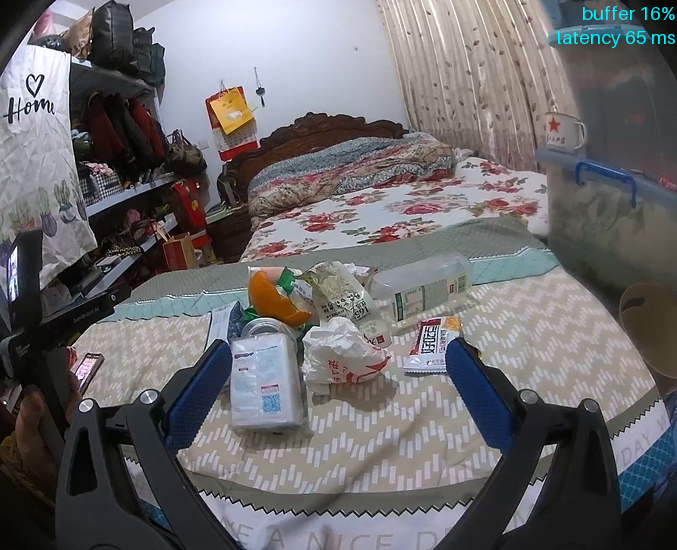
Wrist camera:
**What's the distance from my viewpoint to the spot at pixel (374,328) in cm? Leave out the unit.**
29.4

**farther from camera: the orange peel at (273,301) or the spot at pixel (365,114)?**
spot at pixel (365,114)

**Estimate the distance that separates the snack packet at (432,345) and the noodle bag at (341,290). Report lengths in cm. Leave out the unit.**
12.1

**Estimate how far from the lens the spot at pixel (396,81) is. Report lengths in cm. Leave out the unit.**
200.1

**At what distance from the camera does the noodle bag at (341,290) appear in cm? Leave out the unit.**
30.4

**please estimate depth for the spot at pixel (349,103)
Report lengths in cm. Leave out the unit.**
207.0

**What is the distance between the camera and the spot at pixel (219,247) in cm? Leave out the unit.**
199.3

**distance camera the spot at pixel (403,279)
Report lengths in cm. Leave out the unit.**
30.9

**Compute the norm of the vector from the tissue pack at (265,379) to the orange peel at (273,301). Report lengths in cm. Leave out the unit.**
9.3

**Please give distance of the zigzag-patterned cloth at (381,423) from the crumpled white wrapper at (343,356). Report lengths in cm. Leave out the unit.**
7.4

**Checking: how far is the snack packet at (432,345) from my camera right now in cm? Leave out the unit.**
25.9

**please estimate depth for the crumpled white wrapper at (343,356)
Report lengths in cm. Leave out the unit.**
21.6

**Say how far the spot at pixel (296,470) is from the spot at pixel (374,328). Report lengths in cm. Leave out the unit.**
17.7

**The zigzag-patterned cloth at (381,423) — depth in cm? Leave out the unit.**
20.3

